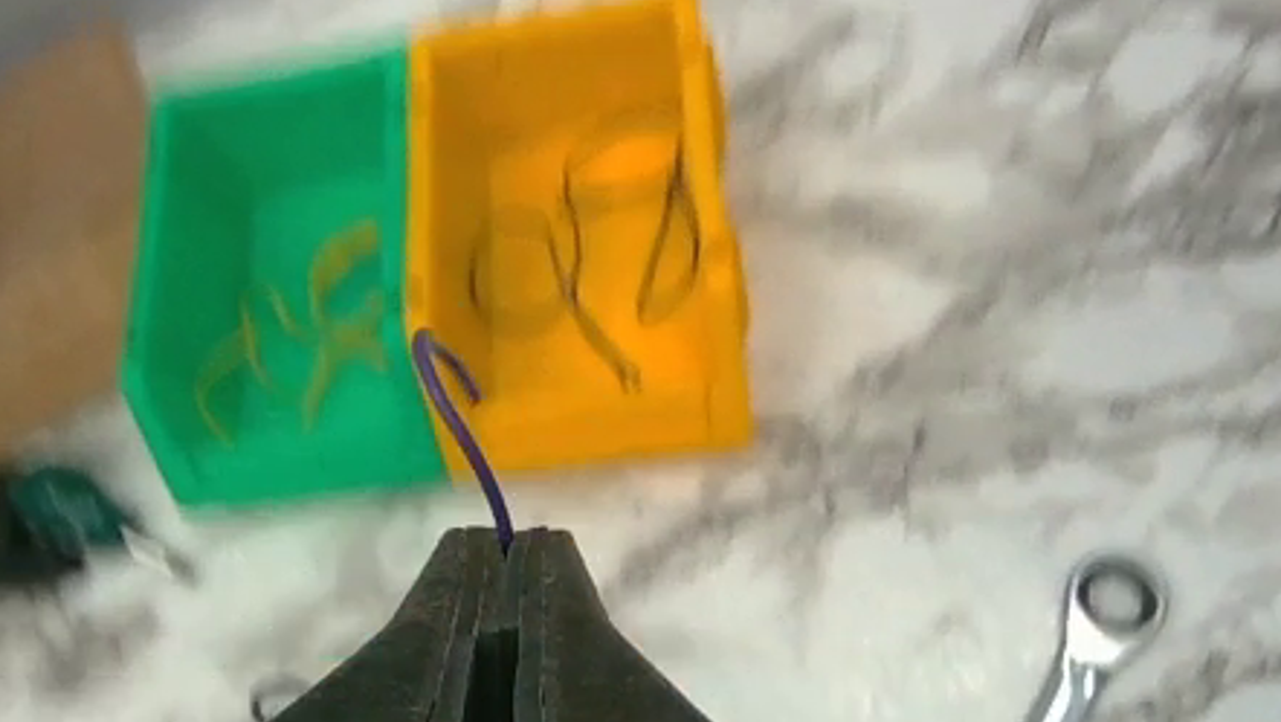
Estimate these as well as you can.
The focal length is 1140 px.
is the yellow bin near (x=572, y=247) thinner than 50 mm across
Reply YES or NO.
NO.
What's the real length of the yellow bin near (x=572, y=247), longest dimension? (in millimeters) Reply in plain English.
The maximum extent of the yellow bin near (x=572, y=247) is roughly 184 mm.
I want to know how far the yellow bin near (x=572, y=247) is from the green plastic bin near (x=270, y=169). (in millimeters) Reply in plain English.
Straight-line distance, the yellow bin near (x=572, y=247) to the green plastic bin near (x=270, y=169): 147 mm.
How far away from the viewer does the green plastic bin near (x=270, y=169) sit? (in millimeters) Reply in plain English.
The camera is separated from the green plastic bin near (x=270, y=169) by 526 mm.
